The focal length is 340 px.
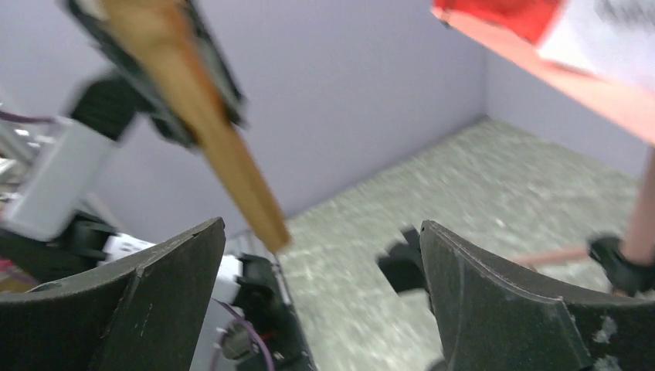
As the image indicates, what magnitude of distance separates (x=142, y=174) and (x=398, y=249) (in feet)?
2.07

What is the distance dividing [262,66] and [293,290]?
0.47 metres

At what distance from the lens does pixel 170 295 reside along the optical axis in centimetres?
10.1

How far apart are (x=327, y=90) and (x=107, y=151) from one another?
50.6cm

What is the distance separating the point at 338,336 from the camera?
1.886 ft

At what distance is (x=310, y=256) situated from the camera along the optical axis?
0.74m

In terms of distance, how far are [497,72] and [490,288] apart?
0.94 meters

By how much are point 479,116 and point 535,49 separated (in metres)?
0.84

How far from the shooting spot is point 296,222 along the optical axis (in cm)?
84.6

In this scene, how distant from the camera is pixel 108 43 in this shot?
0.781ft

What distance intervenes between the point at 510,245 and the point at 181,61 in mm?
610

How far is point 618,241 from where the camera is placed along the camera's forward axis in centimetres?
28.0

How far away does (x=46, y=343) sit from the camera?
2.29 inches

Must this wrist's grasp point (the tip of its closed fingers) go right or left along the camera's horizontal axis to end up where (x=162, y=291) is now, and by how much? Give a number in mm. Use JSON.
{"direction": "left", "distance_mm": 44}

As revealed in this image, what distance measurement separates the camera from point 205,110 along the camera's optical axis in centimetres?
22.7

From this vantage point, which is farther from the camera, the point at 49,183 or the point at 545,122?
the point at 545,122

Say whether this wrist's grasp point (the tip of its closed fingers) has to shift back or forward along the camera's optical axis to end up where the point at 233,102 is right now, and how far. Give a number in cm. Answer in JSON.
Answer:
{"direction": "forward", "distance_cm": 9.5}

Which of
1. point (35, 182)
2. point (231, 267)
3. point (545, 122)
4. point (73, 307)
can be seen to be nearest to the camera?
point (73, 307)

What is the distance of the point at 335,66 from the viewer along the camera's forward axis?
0.76 meters

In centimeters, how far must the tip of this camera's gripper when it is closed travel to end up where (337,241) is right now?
61.3

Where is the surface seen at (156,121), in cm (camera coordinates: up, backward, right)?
(5.2, -27.8, -14.8)

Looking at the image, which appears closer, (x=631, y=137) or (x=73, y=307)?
(x=73, y=307)

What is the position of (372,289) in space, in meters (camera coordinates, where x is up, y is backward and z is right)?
(-0.198, -0.628, 0.073)

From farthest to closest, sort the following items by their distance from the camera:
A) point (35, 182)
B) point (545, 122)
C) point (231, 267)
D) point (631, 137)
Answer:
point (545, 122), point (631, 137), point (231, 267), point (35, 182)

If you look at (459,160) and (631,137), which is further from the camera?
(459,160)

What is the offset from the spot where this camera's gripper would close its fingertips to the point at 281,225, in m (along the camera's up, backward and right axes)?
(-0.016, -0.133, -0.038)

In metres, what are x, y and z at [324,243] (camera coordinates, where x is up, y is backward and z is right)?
(-0.133, -0.759, -0.020)
